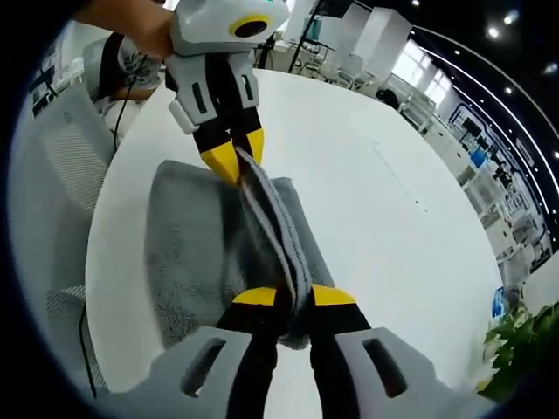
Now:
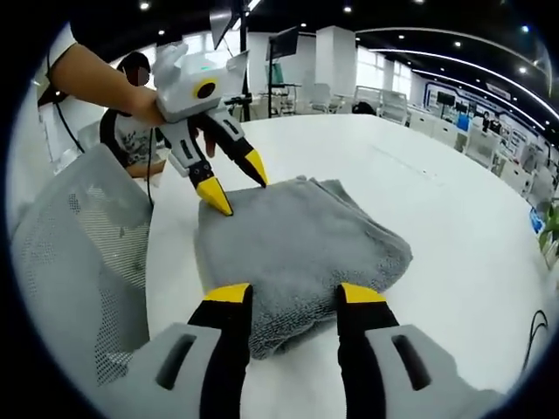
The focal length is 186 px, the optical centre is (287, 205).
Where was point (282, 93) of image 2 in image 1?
[312, 50]
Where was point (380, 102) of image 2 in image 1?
[407, 98]
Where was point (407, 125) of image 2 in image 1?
[424, 132]
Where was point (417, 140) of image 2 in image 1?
[427, 157]
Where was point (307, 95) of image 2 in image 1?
[337, 61]
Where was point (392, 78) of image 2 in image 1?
[430, 82]
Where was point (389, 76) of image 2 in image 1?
[427, 79]
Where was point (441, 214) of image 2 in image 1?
[412, 261]
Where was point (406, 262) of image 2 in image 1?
hidden
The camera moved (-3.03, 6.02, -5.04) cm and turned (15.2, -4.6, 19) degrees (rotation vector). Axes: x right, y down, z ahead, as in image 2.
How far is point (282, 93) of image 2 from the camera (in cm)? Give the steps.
Match in image 1: (312, 50)
Lens distortion: too large to triangulate
Depth by eye ≈ 214.9 cm
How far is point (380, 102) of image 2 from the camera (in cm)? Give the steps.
Match in image 1: (407, 98)
Lens distortion: too large to triangulate
Depth by eye ≈ 232.0 cm
